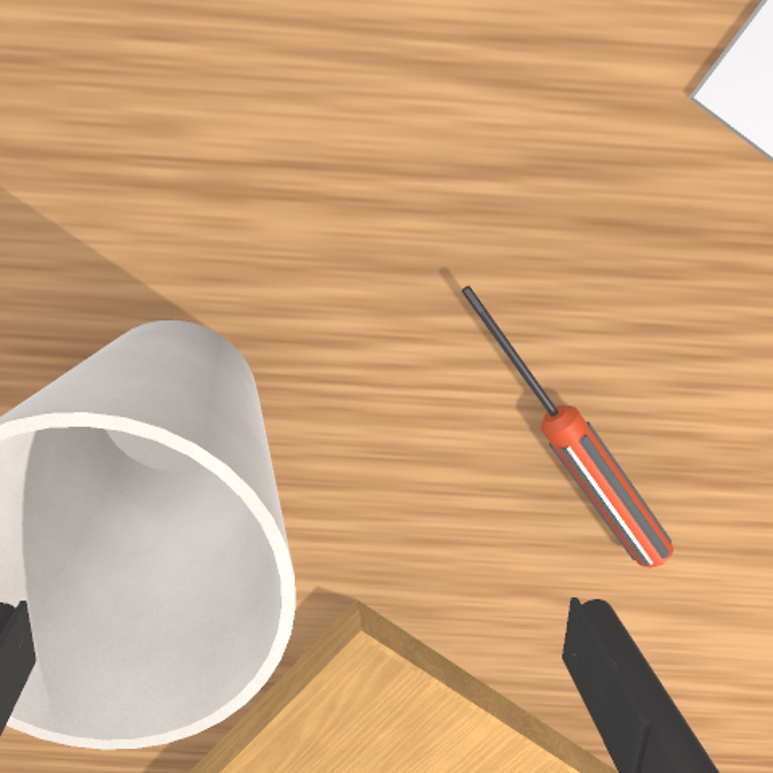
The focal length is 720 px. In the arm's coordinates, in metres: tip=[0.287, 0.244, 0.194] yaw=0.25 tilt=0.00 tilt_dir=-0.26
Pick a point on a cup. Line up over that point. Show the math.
Cup: pixel (113, 543)
Spot straight below the gripper: (293, 361)
Offset right in the picture ≈ -0.057 m
Offset up in the picture ≈ -0.043 m
Picture right, in the arm's axes = (cos(yaw), sin(yaw)) = (cos(0.25), sin(0.25)) = (0.969, 0.247)
Picture up, in the arm's axes = (-sin(yaw), cos(yaw)) = (-0.247, 0.969)
Move = offset right × picture right + offset up × picture up = -0.057 × (0.969, 0.247) + (-0.043) × (-0.247, 0.969) = (-0.045, -0.056) m
Goal = tip + move = (0.287, 0.244) + (-0.045, -0.056) = (0.242, 0.188) m
Length of the move = √((-0.045)² + (-0.056)²) = 0.072 m
Lined up before moving (within 0.02 m)? 0.072 ≥ 0.02, so no
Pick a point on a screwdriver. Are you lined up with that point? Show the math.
Screwdriver: pixel (591, 464)
Spot straight below the gripper: (293, 361)
Offset right in the picture ≈ 0.104 m
Offset up in the picture ≈ -0.033 m
Picture right, in the arm's axes = (cos(yaw), sin(yaw)) = (cos(0.25), sin(0.25)) = (0.969, 0.247)
Picture up, in the arm's axes = (-sin(yaw), cos(yaw)) = (-0.247, 0.969)
Move = offset right × picture right + offset up × picture up = 0.104 × (0.969, 0.247) + (-0.033) × (-0.247, 0.969) = (0.109, -0.006) m
Goal = tip + move = (0.287, 0.244) + (0.109, -0.006) = (0.396, 0.238) m
Length of the move = √(0.109² + (-0.006)²) = 0.109 m
Lined up (within 0.02 m)? 0.109 ≥ 0.02, so no
